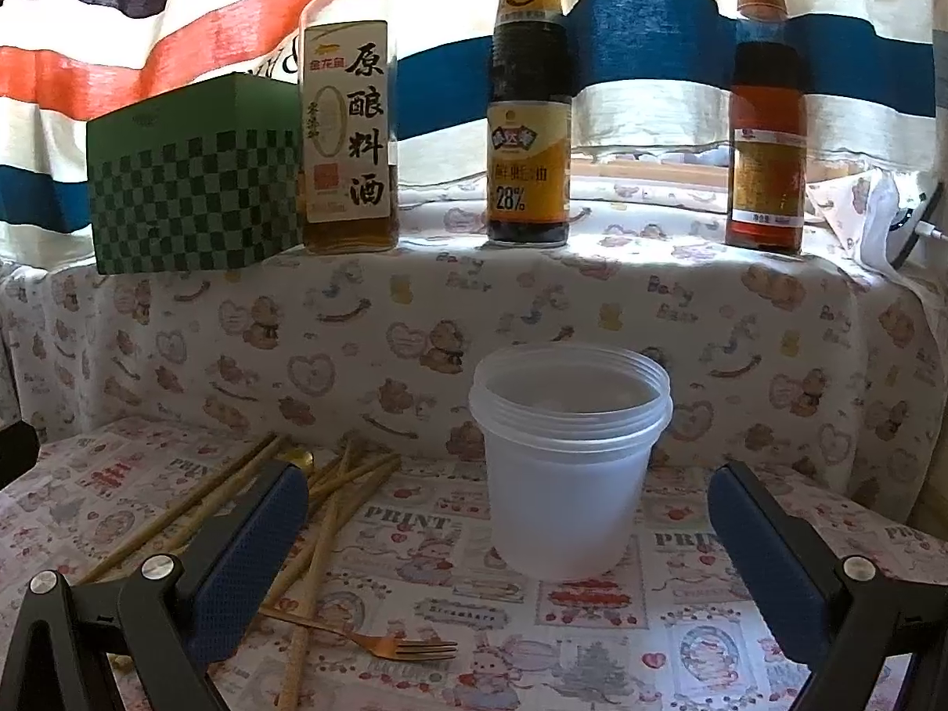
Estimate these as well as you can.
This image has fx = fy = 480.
distance camera the translucent plastic tub -> 0.193 m or so.
distance camera the chopsticks -> 0.242 m or so.
distance camera the gold fork -> 0.179 m or so.
What width must the gripper clear to close on the translucent plastic tub? -> About 0.075 m across.
